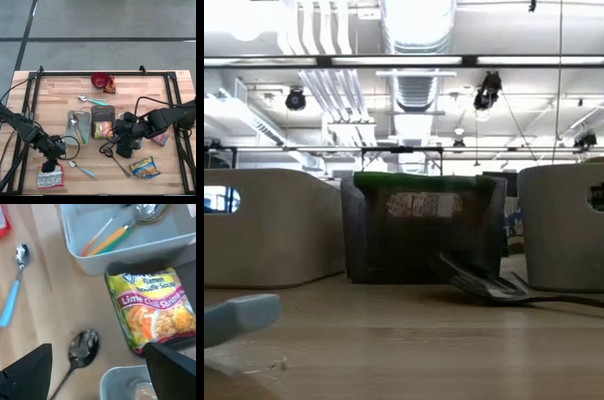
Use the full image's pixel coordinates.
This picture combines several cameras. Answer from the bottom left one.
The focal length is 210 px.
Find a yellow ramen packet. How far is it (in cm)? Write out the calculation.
Pixel: (156, 307)
Edge pixels: (142, 274), (165, 341)
Size in pixels = sqrt((165 - 142)^2 + (341 - 274)^2) = 71 px
True size ≈ 9.4 cm
Distance from the camera = focal length * true size / size in pixels = 210 * 9.4 / 71 = 27.8 cm
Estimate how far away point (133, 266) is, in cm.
30.3
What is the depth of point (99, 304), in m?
0.355
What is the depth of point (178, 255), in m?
0.323
